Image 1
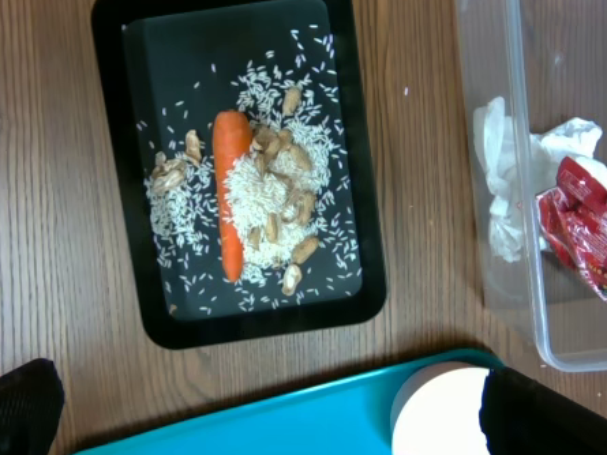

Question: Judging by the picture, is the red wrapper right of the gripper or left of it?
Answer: Right

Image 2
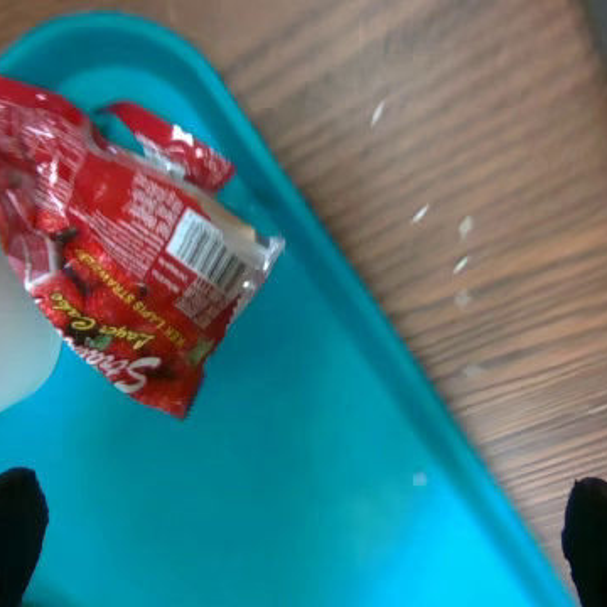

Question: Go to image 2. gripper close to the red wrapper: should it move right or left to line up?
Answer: Left

